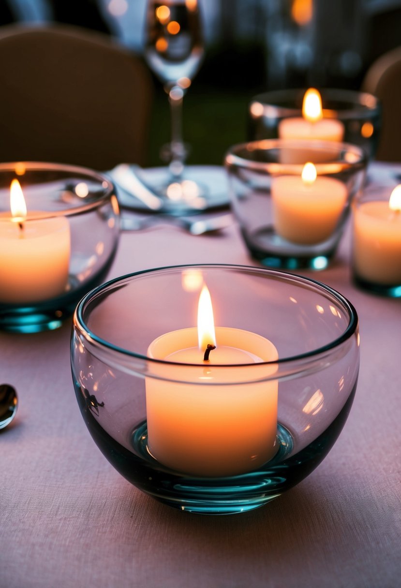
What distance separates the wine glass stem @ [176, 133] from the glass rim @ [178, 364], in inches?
18.8in.
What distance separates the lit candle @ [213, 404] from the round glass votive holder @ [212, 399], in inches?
0.1in.
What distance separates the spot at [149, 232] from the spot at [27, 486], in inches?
11.6in.
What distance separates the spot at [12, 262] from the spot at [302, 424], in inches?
8.1in.
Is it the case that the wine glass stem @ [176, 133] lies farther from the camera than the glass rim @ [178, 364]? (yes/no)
Yes.
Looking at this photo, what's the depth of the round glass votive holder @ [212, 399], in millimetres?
401mm.
